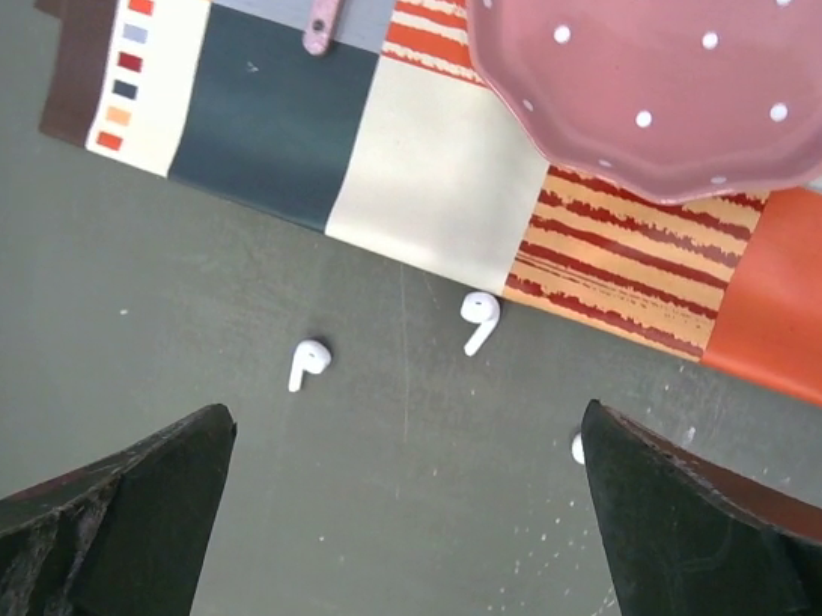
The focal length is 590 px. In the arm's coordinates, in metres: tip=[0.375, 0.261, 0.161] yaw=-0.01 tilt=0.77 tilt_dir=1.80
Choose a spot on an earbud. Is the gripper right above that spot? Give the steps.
Earbud: pixel (479, 308)
Where the gripper would land: (474, 341)
Offset right in the image ≈ 0.003 m
Offset up in the image ≈ 0.017 m
Image right, in the arm's axes = (cos(yaw), sin(yaw)) = (cos(-0.01), sin(-0.01)) = (1.000, -0.010)
Image up, in the arm's axes = (-sin(yaw), cos(yaw)) = (0.010, 1.000)
Move = offset right · image right + offset up · image up = 0.003 · (1.000, -0.010) + 0.017 · (0.010, 1.000) = (0.003, 0.017) m
Goal = tip + move = (0.375, 0.261) + (0.003, 0.017) = (0.378, 0.278) m
Length of the move = √(0.003² + 0.017²) = 0.017 m
Lined up (within 0.02 m)? 0.017 < 0.02, so yes
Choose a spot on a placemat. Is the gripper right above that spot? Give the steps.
Placemat: pixel (377, 143)
Where the gripper would land: (474, 341)
Offset right in the image ≈ -0.049 m
Offset up in the image ≈ 0.094 m
Image right, in the arm's axes = (cos(yaw), sin(yaw)) = (cos(-0.01), sin(-0.01)) = (1.000, -0.010)
Image up, in the arm's axes = (-sin(yaw), cos(yaw)) = (0.010, 1.000)
Move = offset right · image right + offset up · image up = -0.049 · (1.000, -0.010) + 0.094 · (0.010, 1.000) = (-0.048, 0.094) m
Goal = tip + move = (0.375, 0.261) + (-0.048, 0.094) = (0.327, 0.355) m
Length of the move = √((-0.048)² + 0.094²) = 0.106 m
Lined up (within 0.02 m)? 0.106 ≥ 0.02, so no
